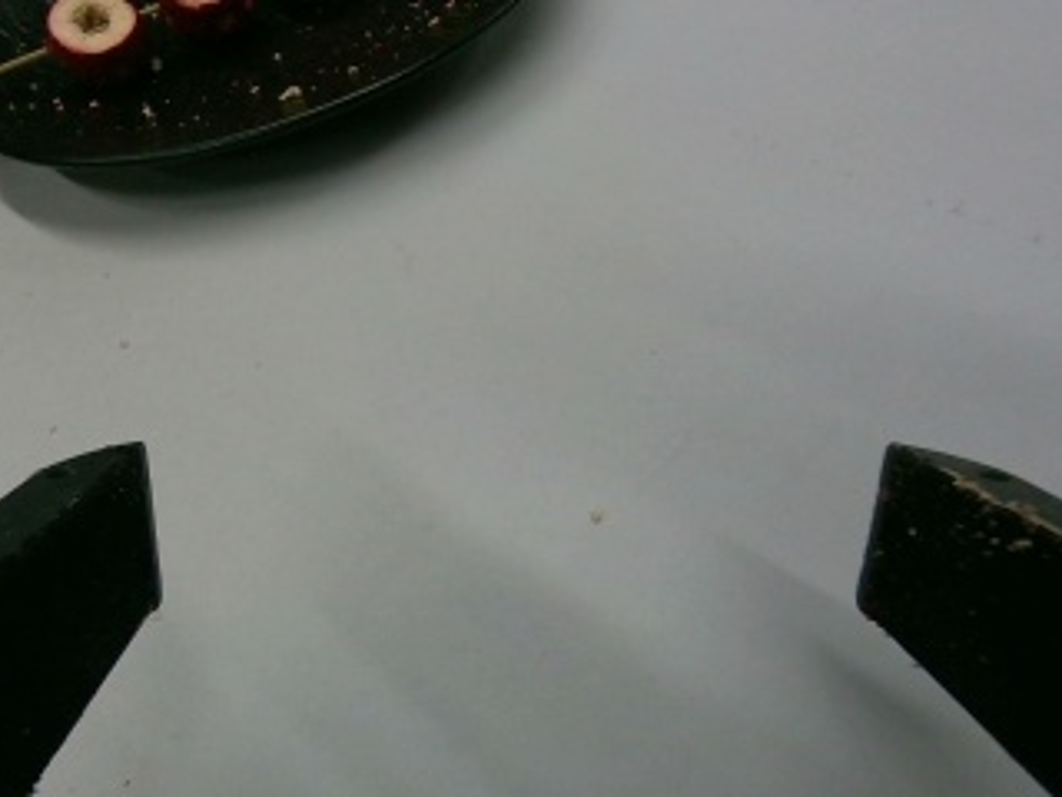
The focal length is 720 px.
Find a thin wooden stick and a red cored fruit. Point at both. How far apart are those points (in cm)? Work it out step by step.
Thin wooden stick: at (34, 58), depth ≈ 23.3 cm
Red cored fruit: at (107, 38), depth ≈ 21.3 cm
Gap in the image plane ≈ 3.4 cm
Depth gap = 23.3 − 21.3 = 2.0 cm
Distance = √(gap in the image plane² + depth gap²) = √(3.4² + 2.0²) = 3.9 cm
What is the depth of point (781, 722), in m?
0.10
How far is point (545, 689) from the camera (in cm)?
11.0
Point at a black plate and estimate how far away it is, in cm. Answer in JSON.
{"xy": [326, 51], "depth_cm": 21.2}
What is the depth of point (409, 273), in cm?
16.7
